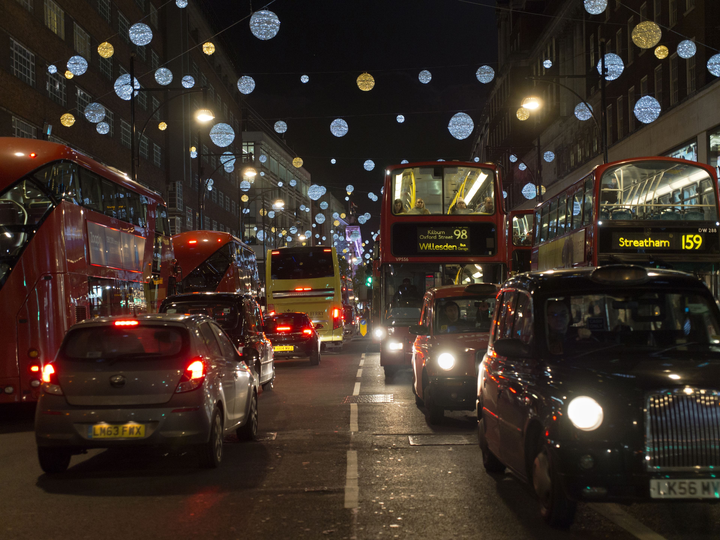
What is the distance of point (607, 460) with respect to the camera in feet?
17.6

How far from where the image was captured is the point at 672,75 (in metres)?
33.5

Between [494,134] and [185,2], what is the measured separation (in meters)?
55.7

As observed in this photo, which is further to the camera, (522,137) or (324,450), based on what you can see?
(522,137)

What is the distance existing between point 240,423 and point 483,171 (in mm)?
11756

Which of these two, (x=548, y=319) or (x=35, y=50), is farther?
(x=35, y=50)

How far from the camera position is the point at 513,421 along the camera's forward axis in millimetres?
6527

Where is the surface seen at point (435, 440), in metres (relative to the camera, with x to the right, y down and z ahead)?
(0.87, 1.95, 10.17)

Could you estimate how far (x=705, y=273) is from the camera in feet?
57.9

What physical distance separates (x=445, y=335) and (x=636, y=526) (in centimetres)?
580

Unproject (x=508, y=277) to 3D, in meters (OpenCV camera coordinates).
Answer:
(3.15, 0.15, 18.84)

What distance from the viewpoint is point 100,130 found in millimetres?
38250

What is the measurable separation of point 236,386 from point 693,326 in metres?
4.94

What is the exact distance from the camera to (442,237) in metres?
19.2

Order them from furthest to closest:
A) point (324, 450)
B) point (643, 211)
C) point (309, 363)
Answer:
point (309, 363), point (643, 211), point (324, 450)

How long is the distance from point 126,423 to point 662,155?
30032mm

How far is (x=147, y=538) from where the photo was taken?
5891 mm

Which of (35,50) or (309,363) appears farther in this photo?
(35,50)

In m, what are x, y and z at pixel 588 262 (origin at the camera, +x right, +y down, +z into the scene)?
(4.82, -0.17, 18.70)

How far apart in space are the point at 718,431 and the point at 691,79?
29.0m

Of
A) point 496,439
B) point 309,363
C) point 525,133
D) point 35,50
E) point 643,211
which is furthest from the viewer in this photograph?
point 525,133

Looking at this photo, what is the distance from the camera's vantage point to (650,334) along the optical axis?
6.39m

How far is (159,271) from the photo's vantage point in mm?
19953
